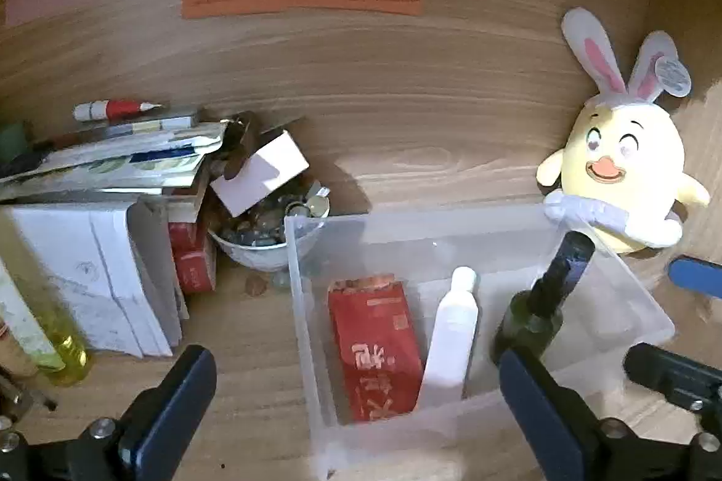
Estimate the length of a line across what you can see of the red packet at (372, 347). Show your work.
Physical span: about 5.7 cm
Edge pixels: (338, 355), (416, 339)
Span in pixels = sqrt((416 - 338)^2 + (355 - 339)^2) = 80 px
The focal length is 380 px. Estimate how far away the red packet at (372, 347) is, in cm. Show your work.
Distance from the camera = focal length * physical span / span in pixels = 380 * 5.7 / 80 = 27.1 cm
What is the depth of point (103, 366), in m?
0.239
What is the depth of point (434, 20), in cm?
30.2
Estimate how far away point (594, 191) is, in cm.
34.0
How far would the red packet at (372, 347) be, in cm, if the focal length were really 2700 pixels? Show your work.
Distance from the camera = focal length * physical span / span in pixels = 2700 * 5.7 / 80 = 192.4 cm
